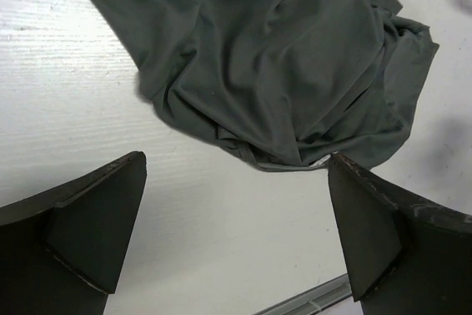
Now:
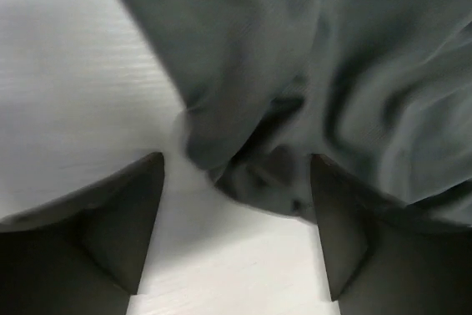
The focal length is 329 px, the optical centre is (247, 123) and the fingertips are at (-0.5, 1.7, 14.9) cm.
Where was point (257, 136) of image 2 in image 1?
[177, 75]
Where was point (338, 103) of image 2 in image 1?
[226, 63]
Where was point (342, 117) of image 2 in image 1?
[230, 71]
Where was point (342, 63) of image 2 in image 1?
[224, 40]
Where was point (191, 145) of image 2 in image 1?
[141, 86]
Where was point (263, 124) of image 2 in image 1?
[178, 68]
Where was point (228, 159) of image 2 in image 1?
[162, 89]
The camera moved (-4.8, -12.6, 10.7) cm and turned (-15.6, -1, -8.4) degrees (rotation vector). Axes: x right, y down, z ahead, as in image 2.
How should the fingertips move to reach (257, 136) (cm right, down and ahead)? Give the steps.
Match in image 1: (177, 75)
Lens distortion: small
Corrected for the turn = (177, 75) rotated by (15.6, 1, 8.4) degrees = (193, -33)
Parallax in y = -33 - 136 = -169 px
Pixels from centre = -33 - 123 = -156 px
Depth = (focal length · move down - pixels from centre · move ahead) / parallax = (329 · (-12.6) - (-156) · 10.7) / (-169) = (-4145.4 - (-1669.2)) / (-169) = -2476.2 / (-169) = 14.7 cm
Right of the camera = (x - centre x) · depth / focal length = (257 - 247) · 14.7 / 329 = 0.4 cm
Down from the camera = (y - centre y) · depth / focal length = (136 - 123) · 14.7 / 329 = 0.6 cm
Offset = (right, down, depth) - fingertips = (0.4, 0.6, 14.7) - (-0.5, 1.7, 14.9) = (0.9, -1.1, -0.2) cm
Between the fingers? maybe
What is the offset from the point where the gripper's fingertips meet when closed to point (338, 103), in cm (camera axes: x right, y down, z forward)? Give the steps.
Match in image 1: (226, 63)
Lens distortion: small
Corrected for the turn = (226, 63) rotated by (15.6, 1, 8.4) degrees = (247, -39)
Parallax in y = -39 - 103 = -142 px
Pixels from centre = -39 - 123 = -162 px
Depth = (focal length · move down - pixels from centre · move ahead) / parallax = (329 · (-12.6) - (-162) · 10.7) / (-142) = (-4145.4 - (-1733.4)) / (-142) = -2412 / (-142) = 17.0 cm
Right of the camera = (x - centre x) · depth / focal length = (338 - 247) · 17.0 / 329 = 4.7 cm
Down from the camera = (y - centre y) · depth / focal length = (103 - 123) · 17.0 / 329 = -1.0 cm
Offset = (right, down, depth) - fingertips = (4.7, -1.0, 17.0) - (-0.5, 1.7, 14.9) = (5.2, -2.7, 2.1) cm
Between the fingers? no
